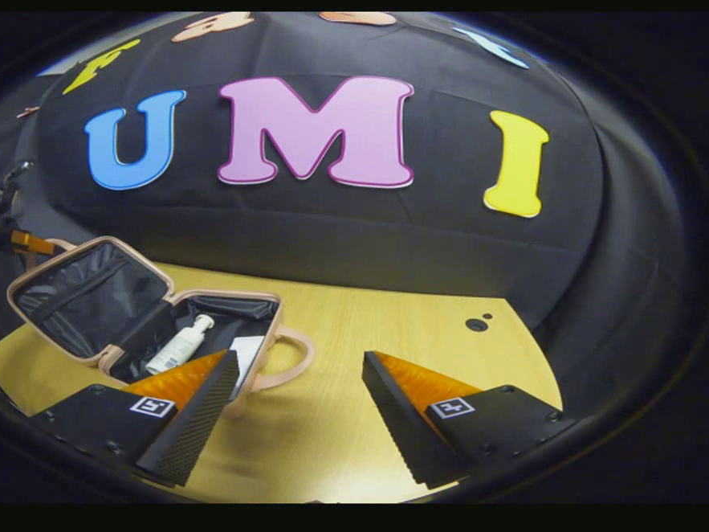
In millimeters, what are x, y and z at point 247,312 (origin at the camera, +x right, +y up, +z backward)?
(-201, -102, -448)

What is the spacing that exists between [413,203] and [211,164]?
1.362 feet

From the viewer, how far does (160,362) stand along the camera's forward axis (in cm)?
28.0

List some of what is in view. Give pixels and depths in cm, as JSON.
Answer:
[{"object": "white tube", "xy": [246, 350], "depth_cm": 37.7}, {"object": "white pump bottle", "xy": [180, 345], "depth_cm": 32.5}, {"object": "yellow wooden table", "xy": [411, 354], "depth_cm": 44.5}, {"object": "pink suitcase", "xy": [226, 296], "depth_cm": 45.3}, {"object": "black round grommet", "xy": [475, 324], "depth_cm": 54.7}]

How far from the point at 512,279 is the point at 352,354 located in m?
0.50

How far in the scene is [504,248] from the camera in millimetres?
553

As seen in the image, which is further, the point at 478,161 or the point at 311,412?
the point at 478,161

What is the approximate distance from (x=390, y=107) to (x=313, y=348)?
1.649 feet

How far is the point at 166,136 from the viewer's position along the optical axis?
1.171 ft

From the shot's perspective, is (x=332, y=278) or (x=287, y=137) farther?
(x=332, y=278)

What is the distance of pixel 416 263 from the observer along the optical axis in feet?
1.89

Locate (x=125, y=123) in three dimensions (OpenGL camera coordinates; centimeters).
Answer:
(-50.0, 39.1, -31.2)

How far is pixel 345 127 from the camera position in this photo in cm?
39.9

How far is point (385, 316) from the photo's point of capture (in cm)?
54.5

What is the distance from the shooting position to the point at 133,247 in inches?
19.85

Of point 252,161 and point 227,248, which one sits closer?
point 252,161

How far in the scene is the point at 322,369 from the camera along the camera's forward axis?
1.257 feet

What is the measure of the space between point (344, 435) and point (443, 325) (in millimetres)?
351
